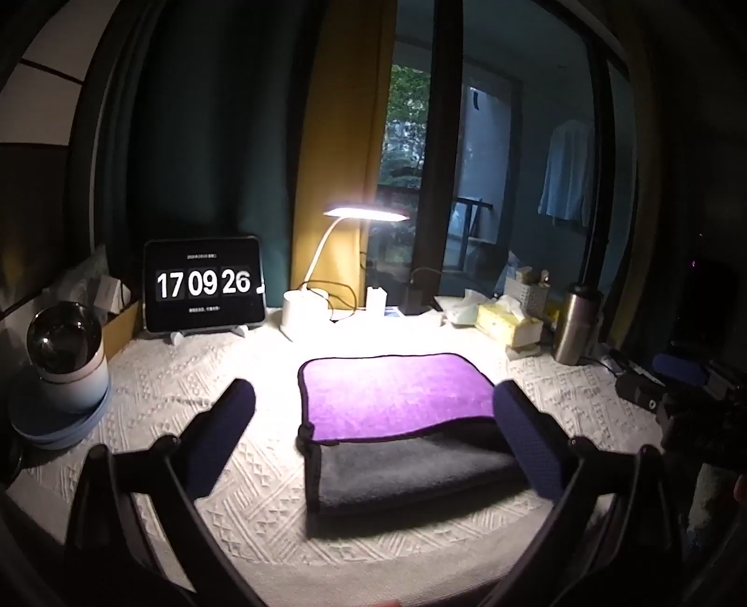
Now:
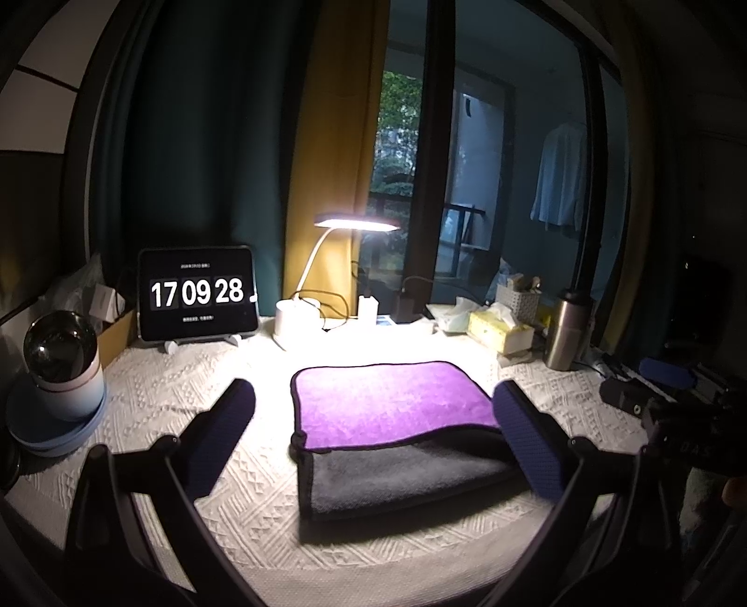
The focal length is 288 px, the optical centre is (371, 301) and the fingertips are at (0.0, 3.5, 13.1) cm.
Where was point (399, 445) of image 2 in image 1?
[408, 437]
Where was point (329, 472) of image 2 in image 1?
[337, 465]
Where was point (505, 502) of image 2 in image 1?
[515, 497]
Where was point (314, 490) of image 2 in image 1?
[322, 483]
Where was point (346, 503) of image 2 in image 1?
[354, 496]
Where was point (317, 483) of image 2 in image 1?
[325, 476]
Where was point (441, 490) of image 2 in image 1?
[451, 484]
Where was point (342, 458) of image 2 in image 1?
[350, 451]
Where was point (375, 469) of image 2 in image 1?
[384, 461]
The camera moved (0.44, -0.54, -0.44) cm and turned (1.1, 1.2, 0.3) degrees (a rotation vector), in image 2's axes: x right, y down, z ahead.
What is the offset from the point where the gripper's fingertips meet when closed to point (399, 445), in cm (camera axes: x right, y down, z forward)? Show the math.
Same point in image 1: (408, 437)
Lens distortion: small
With the camera's turn undone = (408, 437) rotated by (-1.1, -1.2, -0.3) degrees = (403, 443)
Shift in x = 403 - 399 = 4 px, too small to triangulate
Estimated depth ≈ 30.9 cm
Right of the camera ≈ 3.4 cm
Down from the camera ≈ 16.9 cm
From the fingertips = (right, down, depth) - fingertips = (3.4, 16.9, 30.9) - (0.0, 3.5, 13.1) = (3.4, 13.4, 17.8) cm
Is that point where the fingertips would close? no
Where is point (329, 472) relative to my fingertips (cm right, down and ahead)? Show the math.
Same point in image 1: (337, 465)
Lens distortion: too large to triangulate
Estimated depth ≈ 25.8 cm
Right of the camera ≈ -4.3 cm
Down from the camera ≈ 17.6 cm
From the fingertips = (right, down, depth) - fingertips = (-4.3, 17.6, 25.8) - (0.0, 3.5, 13.1) = (-4.3, 14.1, 12.7) cm
Is that point where the fingertips would close? no
